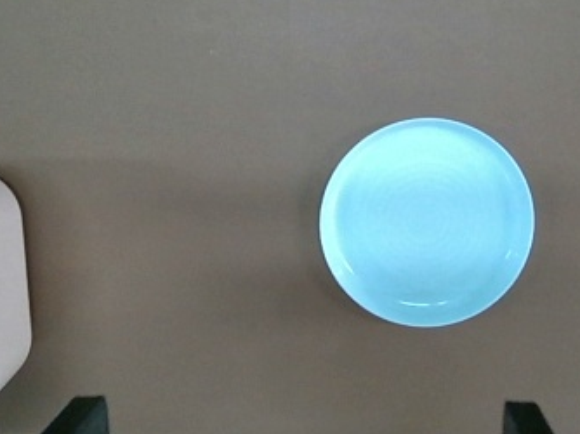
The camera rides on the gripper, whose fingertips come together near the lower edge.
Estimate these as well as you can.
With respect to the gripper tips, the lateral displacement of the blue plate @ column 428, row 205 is 0.077 metres right.
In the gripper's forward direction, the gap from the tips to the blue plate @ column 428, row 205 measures 0.428 metres.
